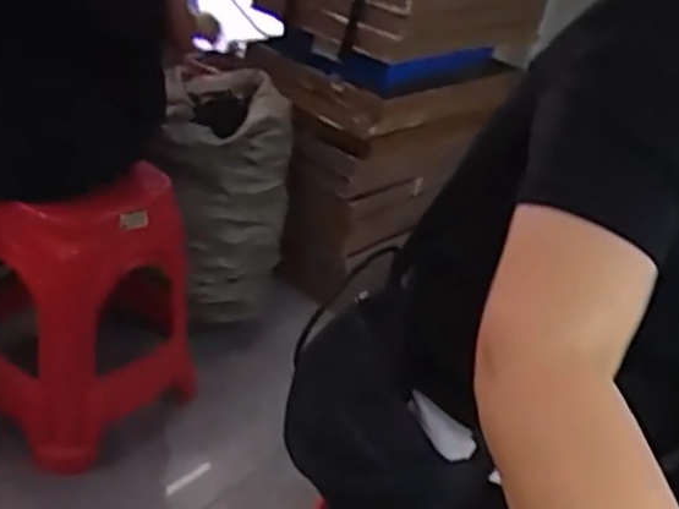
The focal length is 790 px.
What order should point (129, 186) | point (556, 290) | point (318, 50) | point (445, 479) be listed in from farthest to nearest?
point (318, 50), point (129, 186), point (445, 479), point (556, 290)

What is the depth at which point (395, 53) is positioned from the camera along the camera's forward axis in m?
1.77

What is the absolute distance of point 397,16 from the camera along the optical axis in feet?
5.45

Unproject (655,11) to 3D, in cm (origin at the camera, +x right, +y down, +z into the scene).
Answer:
(20.3, -15.6, 51.1)

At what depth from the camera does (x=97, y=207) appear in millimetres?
1256

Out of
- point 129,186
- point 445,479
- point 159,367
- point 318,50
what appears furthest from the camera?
point 318,50

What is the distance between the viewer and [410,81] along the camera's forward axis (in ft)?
6.14

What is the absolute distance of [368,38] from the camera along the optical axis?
5.594 ft

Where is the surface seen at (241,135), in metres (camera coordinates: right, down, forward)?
(-0.207, -0.252, 1.654)

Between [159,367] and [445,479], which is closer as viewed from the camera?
[445,479]

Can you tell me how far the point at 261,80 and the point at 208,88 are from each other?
0.14m

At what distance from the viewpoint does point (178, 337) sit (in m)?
1.60

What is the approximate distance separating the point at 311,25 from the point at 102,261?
0.77 metres

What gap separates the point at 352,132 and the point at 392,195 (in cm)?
20.7

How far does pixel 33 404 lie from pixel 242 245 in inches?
21.45

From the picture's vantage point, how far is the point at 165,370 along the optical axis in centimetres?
153.7

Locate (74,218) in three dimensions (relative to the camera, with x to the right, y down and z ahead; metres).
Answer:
(-0.418, -0.057, 1.224)

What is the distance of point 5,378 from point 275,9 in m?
1.07

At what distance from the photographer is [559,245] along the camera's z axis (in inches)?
18.10

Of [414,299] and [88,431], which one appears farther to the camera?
[88,431]

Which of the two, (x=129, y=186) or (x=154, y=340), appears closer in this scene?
(x=129, y=186)

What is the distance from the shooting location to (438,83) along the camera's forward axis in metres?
1.92

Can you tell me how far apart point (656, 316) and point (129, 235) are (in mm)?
881
